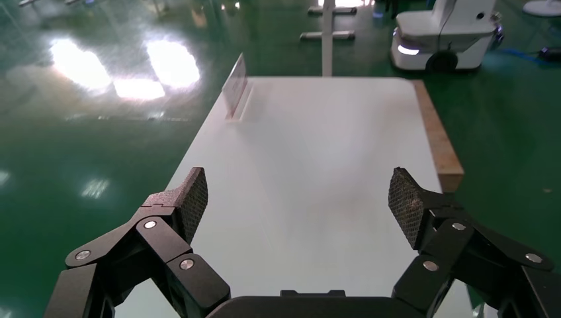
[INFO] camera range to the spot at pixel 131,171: 75.2 inches
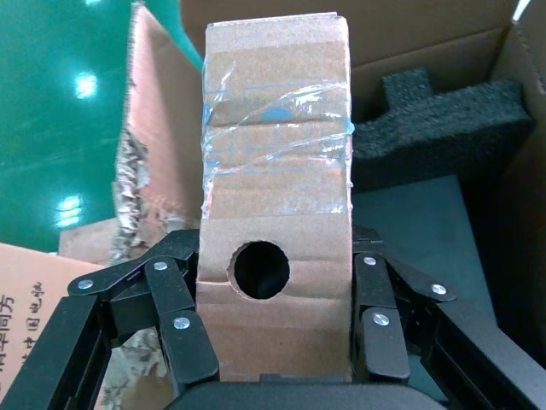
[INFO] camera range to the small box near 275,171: 4.8 inches
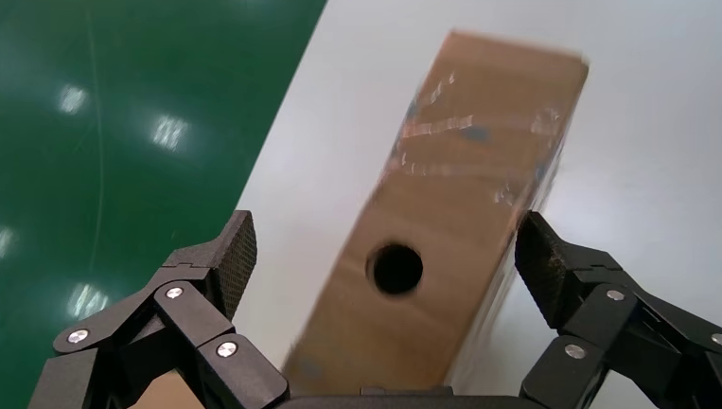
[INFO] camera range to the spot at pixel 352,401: 2.8 inches
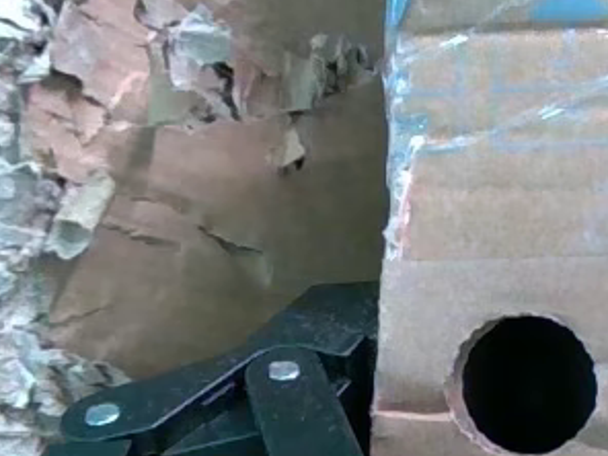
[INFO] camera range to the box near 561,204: 4.6 inches
